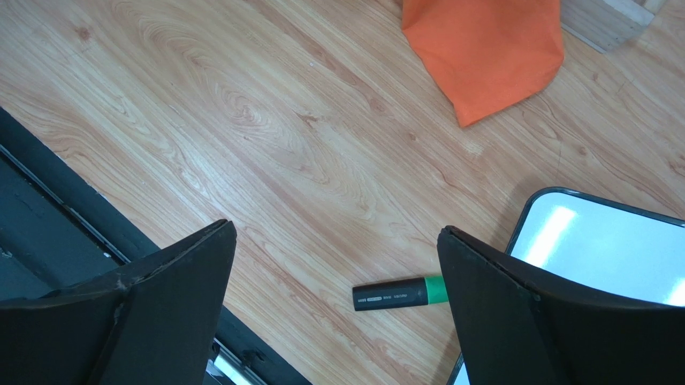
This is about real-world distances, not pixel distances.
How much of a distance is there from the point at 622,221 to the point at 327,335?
0.929ft

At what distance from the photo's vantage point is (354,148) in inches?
14.33

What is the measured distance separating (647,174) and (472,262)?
0.385m

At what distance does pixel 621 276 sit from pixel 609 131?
0.174m

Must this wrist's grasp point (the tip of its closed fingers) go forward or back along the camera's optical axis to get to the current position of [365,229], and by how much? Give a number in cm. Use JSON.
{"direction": "forward", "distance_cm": 20.8}

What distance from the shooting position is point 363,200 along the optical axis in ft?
1.181

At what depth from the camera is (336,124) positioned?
366 millimetres

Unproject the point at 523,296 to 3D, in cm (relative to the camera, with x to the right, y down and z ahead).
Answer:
(4.3, 2.4, 7.9)

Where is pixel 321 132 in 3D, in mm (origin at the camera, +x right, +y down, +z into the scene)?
(-17, -62, 365)

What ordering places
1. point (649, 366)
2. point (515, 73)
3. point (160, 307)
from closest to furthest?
point (649, 366) → point (160, 307) → point (515, 73)

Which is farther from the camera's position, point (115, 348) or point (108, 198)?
point (108, 198)

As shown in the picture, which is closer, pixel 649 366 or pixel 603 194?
pixel 649 366

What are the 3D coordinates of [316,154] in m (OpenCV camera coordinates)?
(-0.023, -0.039, 0.363)

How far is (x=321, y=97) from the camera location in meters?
0.368

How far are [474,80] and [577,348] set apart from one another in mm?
343

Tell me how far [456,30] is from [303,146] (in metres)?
0.202

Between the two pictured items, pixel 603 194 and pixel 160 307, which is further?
pixel 603 194

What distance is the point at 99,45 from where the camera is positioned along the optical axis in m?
0.371

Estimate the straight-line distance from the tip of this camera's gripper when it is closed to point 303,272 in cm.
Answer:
21.8

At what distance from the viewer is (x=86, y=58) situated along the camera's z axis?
370 millimetres

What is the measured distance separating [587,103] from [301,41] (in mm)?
317

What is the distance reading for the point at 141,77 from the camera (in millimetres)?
368

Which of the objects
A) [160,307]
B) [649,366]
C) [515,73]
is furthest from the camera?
[515,73]

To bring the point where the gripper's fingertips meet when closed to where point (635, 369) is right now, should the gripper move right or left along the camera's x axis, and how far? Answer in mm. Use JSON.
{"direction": "right", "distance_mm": 48}

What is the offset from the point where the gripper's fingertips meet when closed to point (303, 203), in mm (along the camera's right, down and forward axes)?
(-36, -4, 210)

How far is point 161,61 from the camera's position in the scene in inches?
14.56

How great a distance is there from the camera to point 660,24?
0.376 m
